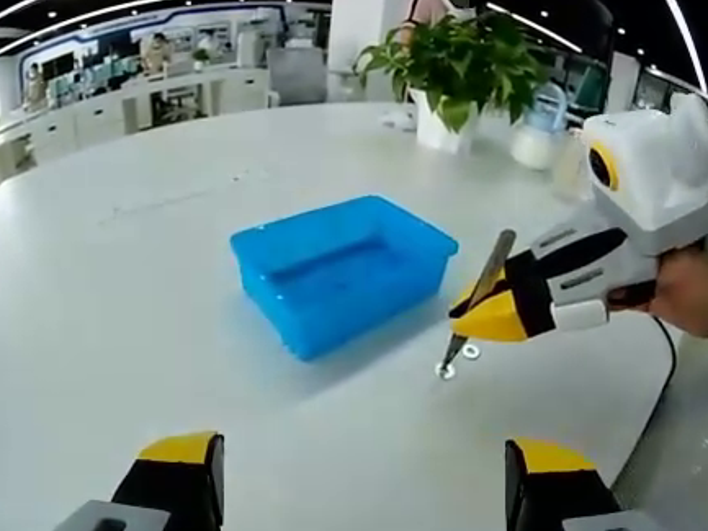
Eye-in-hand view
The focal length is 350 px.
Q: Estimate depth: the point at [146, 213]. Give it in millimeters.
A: 428
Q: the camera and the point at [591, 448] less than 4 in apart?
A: No
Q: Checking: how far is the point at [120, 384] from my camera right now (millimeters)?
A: 213
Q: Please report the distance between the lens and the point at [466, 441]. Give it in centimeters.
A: 20.3
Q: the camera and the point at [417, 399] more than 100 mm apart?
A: Yes
